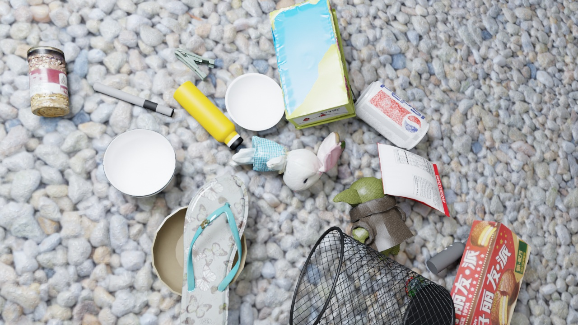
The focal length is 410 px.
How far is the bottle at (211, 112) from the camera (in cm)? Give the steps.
Opposite edges: (179, 86), (239, 146)
Physical size ≈ 15.2 cm
Apparent size = sqrt((239 - 179)^2 + (146 - 86)^2) = 85 px
Depth = focal length * physical size / apparent size = 410 * 15.2 / 85 = 73.3 cm
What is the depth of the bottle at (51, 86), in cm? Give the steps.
Opposite edges: (46, 46), (51, 117)
Physical size ≈ 11.9 cm
Apparent size = sqrt((51 - 46)^2 + (117 - 46)^2) = 71 px
Depth = focal length * physical size / apparent size = 410 * 11.9 / 71 = 68.7 cm
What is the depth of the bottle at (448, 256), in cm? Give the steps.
Opposite edges: (429, 269), (465, 244)
Physical size ≈ 8.7 cm
Apparent size = sqrt((465 - 429)^2 + (269 - 244)^2) = 44 px
Depth = focal length * physical size / apparent size = 410 * 8.7 / 44 = 81.1 cm
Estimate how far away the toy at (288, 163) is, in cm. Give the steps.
Opposite edges: (230, 163), (340, 156)
Physical size ≈ 19.7 cm
Apparent size = sqrt((340 - 230)^2 + (163 - 156)^2) = 110 px
Depth = focal length * physical size / apparent size = 410 * 19.7 / 110 = 73.4 cm
